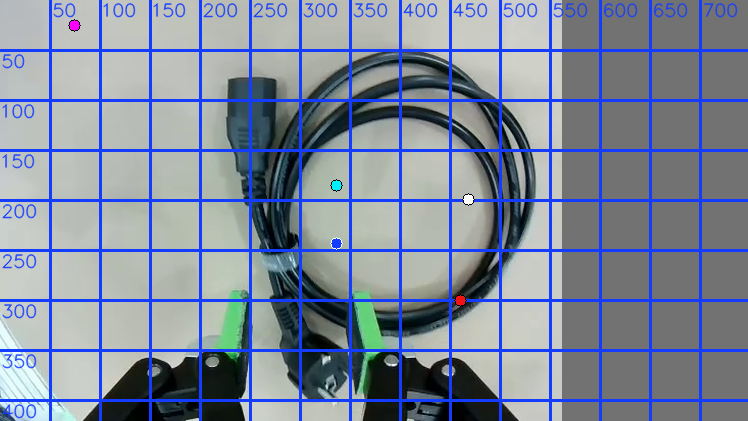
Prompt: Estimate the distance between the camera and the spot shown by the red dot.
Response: 19.8 cm

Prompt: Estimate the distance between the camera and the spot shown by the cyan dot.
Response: 18.9 cm

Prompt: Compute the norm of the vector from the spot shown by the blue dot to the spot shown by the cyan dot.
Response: 3.3 cm

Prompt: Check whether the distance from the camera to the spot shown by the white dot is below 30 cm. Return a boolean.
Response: true

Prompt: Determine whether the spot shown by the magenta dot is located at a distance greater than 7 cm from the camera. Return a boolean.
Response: true

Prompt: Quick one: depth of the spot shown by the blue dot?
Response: 20.0 cm

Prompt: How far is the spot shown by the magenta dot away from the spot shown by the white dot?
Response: 24.1 cm

